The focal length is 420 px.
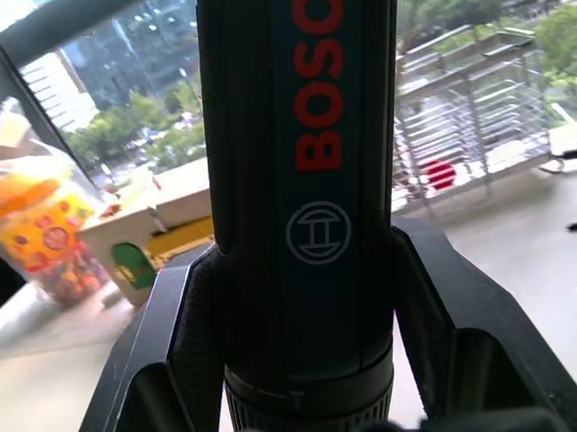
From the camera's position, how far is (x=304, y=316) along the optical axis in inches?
3.00

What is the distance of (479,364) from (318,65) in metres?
0.05

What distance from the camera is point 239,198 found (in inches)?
2.77

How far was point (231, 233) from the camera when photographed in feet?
0.24

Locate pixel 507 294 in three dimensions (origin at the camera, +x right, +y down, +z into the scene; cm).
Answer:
(3.4, 1.2, 6.7)

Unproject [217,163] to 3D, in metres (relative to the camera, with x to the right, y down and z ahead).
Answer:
(-0.012, -0.009, 0.071)

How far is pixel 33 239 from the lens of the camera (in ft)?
1.83

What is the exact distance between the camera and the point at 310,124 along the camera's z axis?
65 millimetres

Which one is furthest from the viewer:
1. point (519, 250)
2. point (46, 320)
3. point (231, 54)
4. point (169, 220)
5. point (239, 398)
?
point (46, 320)

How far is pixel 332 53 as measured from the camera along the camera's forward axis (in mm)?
63

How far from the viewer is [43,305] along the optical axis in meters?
0.59

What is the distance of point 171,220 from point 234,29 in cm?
37.5

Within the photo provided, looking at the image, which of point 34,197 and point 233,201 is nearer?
point 233,201

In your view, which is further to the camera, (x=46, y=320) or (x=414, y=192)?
(x=46, y=320)

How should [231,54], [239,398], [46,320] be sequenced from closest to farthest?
[231,54]
[239,398]
[46,320]

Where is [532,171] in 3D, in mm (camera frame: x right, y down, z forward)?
(235, -43, 415)

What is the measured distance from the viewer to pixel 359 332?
7.9 cm

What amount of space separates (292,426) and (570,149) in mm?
442

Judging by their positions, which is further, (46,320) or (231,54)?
(46,320)

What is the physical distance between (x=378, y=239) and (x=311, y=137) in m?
0.02

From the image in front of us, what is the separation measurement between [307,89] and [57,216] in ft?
1.99

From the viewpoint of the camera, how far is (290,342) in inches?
3.05

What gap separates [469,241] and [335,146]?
0.32 m
